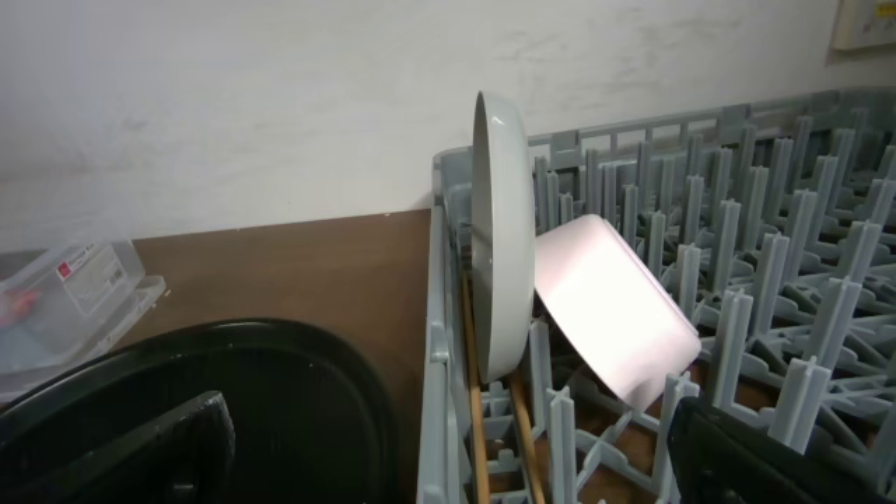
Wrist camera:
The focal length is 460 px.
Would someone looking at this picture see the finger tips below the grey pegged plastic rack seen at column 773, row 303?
Yes.
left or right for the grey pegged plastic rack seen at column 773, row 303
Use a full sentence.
To line up with the grey pegged plastic rack seen at column 773, row 303, the gripper must shift right.
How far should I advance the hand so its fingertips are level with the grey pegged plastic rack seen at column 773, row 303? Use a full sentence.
The grey pegged plastic rack seen at column 773, row 303 lies ahead of the gripper tips, along the gripper axis, by 185 mm.
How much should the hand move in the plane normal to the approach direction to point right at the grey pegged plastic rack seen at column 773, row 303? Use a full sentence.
In the gripper's frame, pointing the fingers straight at the grey pegged plastic rack seen at column 773, row 303 calls for a shift of 216 mm right and 83 mm down.
